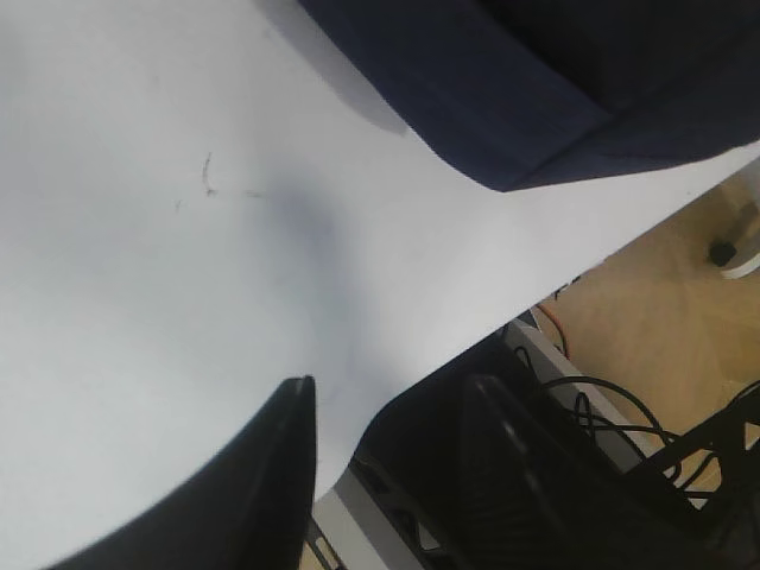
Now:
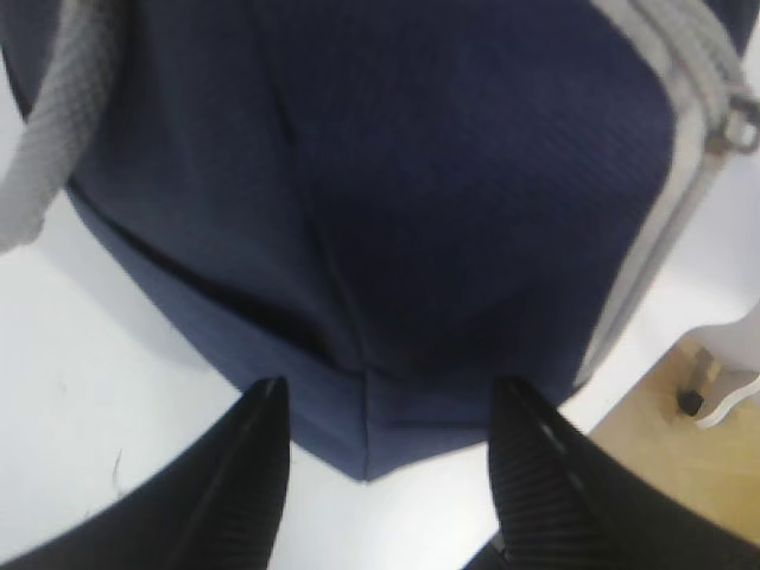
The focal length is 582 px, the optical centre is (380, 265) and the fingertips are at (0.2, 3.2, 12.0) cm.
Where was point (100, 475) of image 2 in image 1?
[191, 169]
